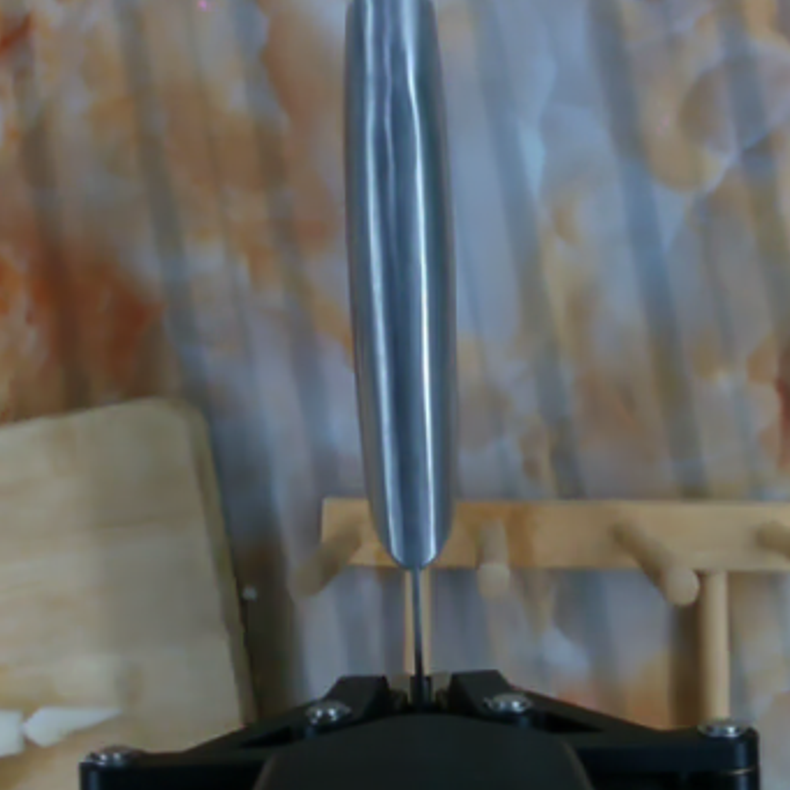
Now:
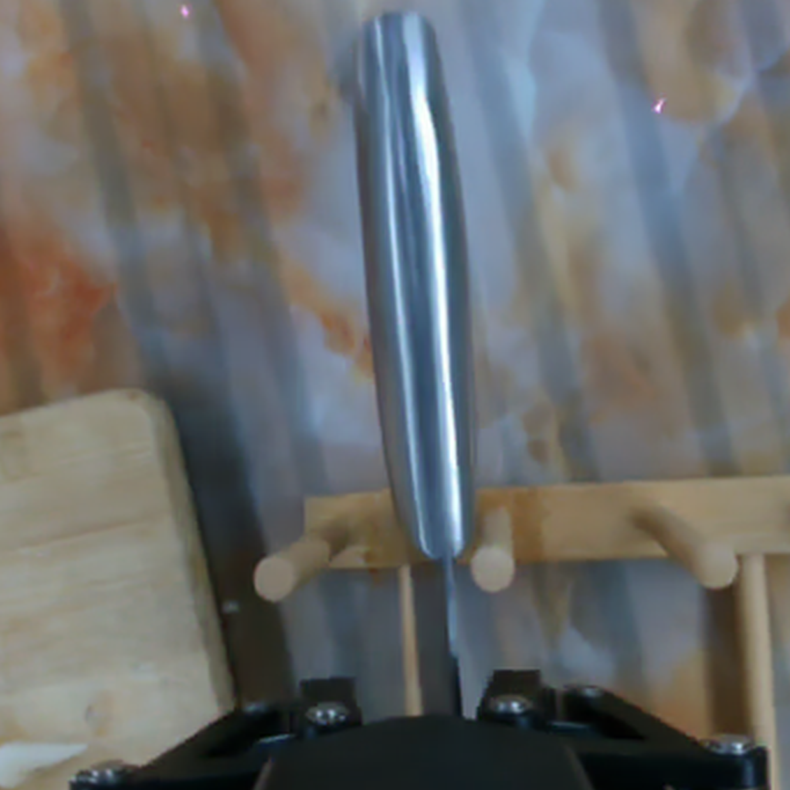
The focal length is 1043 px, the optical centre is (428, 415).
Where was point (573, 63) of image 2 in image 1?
[578, 130]
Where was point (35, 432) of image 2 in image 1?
[85, 432]
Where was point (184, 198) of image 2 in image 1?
[226, 230]
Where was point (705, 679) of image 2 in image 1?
[669, 681]
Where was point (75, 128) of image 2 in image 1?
[132, 162]
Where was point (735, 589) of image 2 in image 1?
[698, 604]
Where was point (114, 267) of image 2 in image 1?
[160, 289]
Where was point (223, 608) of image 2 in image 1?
[243, 594]
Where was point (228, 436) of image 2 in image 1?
[255, 444]
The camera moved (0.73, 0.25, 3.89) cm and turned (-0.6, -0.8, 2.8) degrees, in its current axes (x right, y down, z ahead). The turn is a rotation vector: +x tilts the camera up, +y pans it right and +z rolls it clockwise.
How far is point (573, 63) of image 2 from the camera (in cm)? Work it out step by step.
Same point in image 1: (578, 130)
Lens distortion: small
Corrected for the turn = (578, 130) rotated by (0.6, 0.8, -2.8) degrees = (579, 110)
Shift in y = 110 - 63 = 47 px
Pixels from centre = 110 - 415 = -305 px
Depth = (focal length * move down - pixels from centre * move ahead) / shift = (1043 * 0.25 - (-305) * 3.89) / 47 = (260.75 - (-1186.45)) / 47 = 1447.2 / 47 = 30.8 cm
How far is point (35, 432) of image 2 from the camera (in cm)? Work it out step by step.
Same point in image 1: (85, 432)
Lens distortion: small
Corrected for the turn = (85, 432) rotated by (0.6, 0.8, -2.8) degrees = (102, 437)
Shift in x = 102 - 35 = 67 px
Pixels from centre = 102 - 428 = -326 px
Depth = (focal length * move right - pixels from centre * move ahead) / shift = (1043 * 0.73 - (-326) * 3.89) / 67 = (761.39 - (-1268.14)) / 67 = 2029.53 / 67 = 30.3 cm
